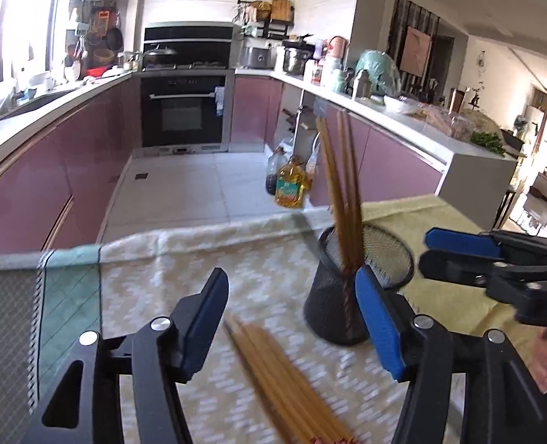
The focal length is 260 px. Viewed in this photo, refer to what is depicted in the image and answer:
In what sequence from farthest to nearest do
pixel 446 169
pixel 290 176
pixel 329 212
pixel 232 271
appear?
pixel 290 176, pixel 446 169, pixel 329 212, pixel 232 271

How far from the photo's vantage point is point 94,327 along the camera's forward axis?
0.687 ft

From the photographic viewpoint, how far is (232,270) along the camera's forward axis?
12.09 inches

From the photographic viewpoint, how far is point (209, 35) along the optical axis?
1.991m

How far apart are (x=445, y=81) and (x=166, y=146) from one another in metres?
4.120

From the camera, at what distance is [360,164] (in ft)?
3.526

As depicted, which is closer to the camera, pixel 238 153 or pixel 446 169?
pixel 446 169

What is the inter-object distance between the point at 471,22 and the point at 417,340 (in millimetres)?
4769

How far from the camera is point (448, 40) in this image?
274.2cm

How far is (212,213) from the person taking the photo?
63.35 inches

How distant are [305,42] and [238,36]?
34.52 inches

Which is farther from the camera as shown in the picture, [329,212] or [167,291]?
[329,212]

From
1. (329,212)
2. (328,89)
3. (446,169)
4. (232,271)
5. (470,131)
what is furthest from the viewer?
(328,89)

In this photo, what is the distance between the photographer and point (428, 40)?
8.438ft

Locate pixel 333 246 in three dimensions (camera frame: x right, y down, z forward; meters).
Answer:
(0.055, 0.023, 0.238)

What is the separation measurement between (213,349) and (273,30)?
2861mm

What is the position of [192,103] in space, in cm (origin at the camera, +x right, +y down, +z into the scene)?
(-70.5, -98.8, 200.8)

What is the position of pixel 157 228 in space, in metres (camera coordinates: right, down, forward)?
(-0.671, 0.045, 1.432)

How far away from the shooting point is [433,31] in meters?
2.573

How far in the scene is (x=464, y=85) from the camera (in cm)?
310.5

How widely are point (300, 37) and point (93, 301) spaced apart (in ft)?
7.141

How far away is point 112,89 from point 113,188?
0.661 m

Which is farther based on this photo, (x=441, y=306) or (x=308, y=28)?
(x=308, y=28)
